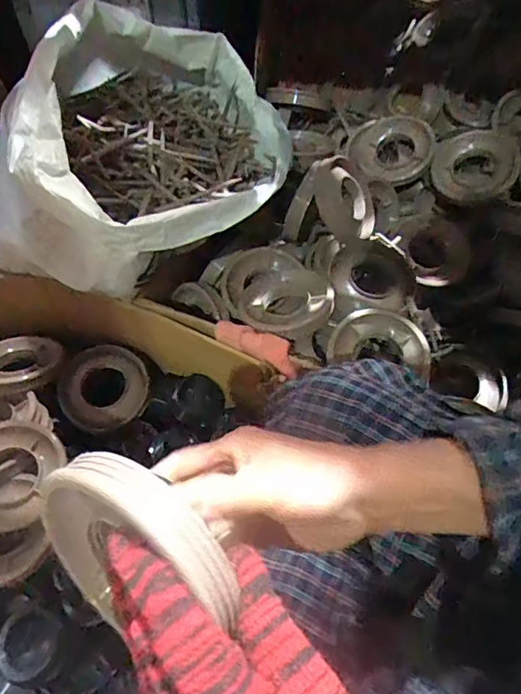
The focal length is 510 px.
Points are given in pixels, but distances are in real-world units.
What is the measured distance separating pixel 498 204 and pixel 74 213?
0.659 m

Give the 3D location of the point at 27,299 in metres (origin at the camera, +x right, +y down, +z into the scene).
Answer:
(-0.348, -0.071, 0.749)

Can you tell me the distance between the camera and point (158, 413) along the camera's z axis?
711 mm

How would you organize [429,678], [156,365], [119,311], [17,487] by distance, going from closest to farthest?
[429,678]
[17,487]
[119,311]
[156,365]

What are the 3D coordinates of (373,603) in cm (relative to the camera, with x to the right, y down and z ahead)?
(9.8, 22.1, 44.5)

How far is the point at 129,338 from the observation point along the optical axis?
29.70 inches

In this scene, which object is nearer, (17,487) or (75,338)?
(17,487)

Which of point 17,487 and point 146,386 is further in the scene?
point 146,386

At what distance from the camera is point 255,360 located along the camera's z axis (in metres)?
0.619

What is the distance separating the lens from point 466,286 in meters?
0.775

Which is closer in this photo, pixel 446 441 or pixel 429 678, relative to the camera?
pixel 446 441

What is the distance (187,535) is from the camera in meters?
0.229

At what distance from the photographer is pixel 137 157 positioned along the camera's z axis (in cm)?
63.5

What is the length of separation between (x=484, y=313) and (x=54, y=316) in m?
0.638

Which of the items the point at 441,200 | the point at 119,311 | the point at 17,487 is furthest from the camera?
the point at 441,200

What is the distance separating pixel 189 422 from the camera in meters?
0.688

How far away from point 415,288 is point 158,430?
43.5 cm

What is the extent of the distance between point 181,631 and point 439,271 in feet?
2.298

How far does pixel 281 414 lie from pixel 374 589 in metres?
0.186

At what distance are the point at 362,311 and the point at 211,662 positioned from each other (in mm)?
509

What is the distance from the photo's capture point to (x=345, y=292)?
69.7cm

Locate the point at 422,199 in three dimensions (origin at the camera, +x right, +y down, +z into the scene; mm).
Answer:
(273, -249, 853)

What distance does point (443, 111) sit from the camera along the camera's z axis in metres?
0.912
